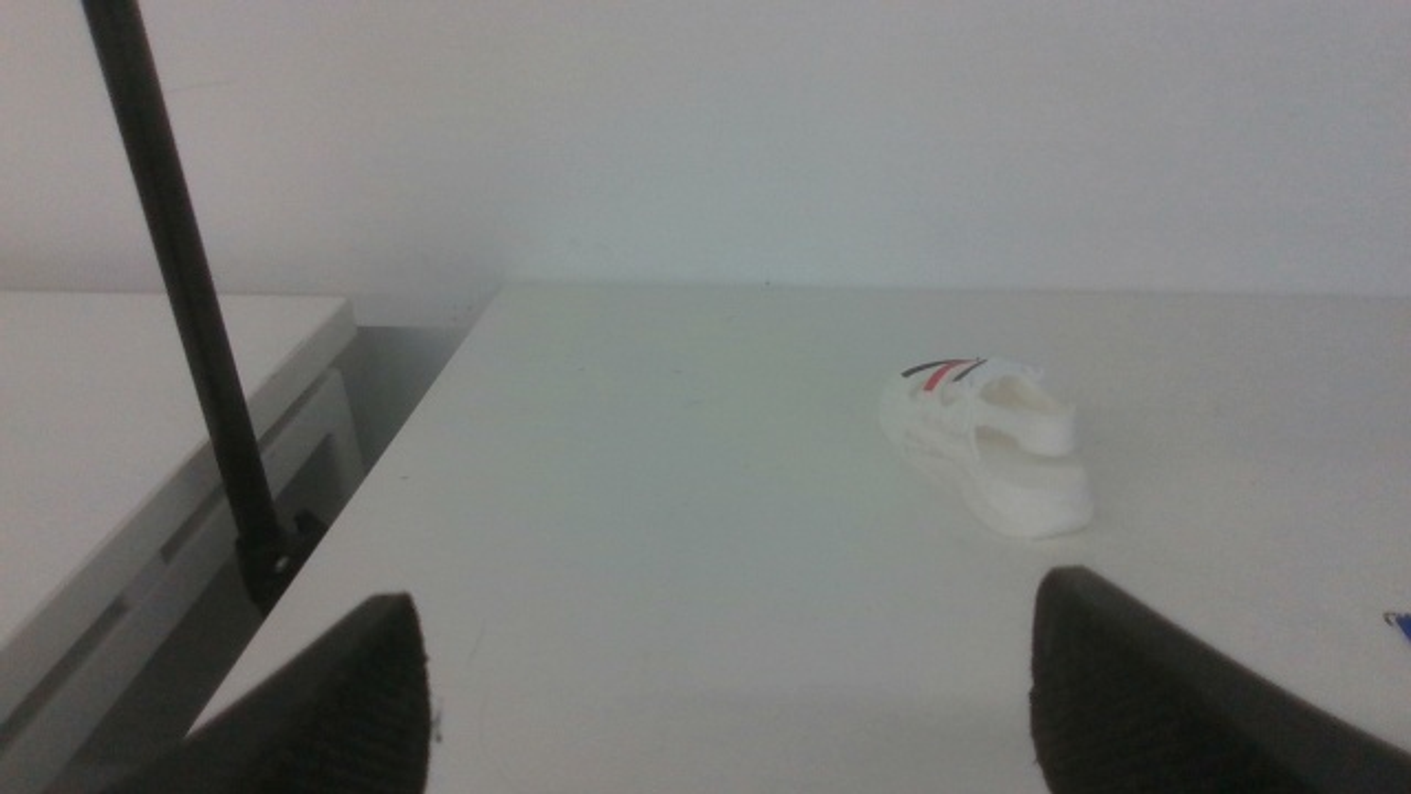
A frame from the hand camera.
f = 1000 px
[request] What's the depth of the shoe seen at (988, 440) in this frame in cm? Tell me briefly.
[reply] Maybe 42.0 centimeters.
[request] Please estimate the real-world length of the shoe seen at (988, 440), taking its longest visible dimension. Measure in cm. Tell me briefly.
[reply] Probably 10.2 centimeters.
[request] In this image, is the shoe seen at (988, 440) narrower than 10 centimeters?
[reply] Yes
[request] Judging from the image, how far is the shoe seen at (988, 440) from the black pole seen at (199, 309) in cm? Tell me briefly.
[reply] Just about 33.9 centimeters.
